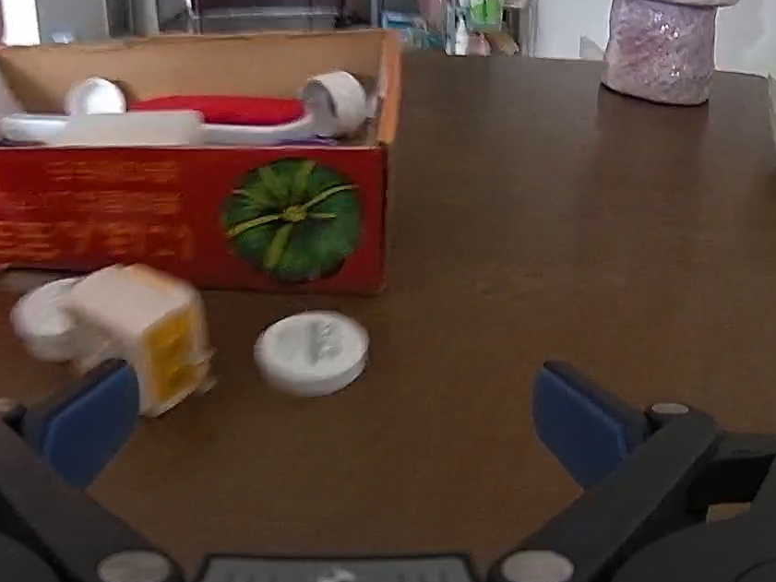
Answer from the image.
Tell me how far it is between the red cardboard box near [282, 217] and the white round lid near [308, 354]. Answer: about 6.2 cm
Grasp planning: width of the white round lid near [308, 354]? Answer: about 4.2 cm
